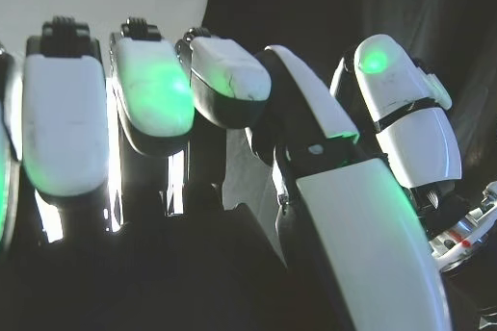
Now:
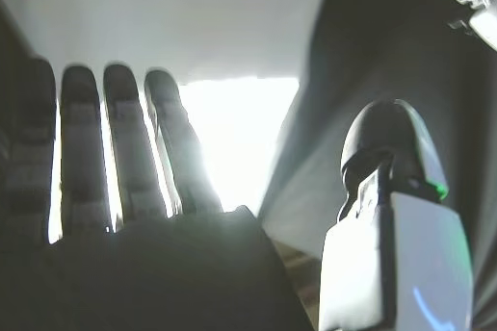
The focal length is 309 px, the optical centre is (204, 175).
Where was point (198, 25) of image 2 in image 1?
[89, 5]
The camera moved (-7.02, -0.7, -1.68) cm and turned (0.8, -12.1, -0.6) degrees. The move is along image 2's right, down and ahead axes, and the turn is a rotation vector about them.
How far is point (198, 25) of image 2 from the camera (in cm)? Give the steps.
Same point in image 1: (89, 5)
Lens distortion: too large to triangulate
Depth: about 55.7 cm
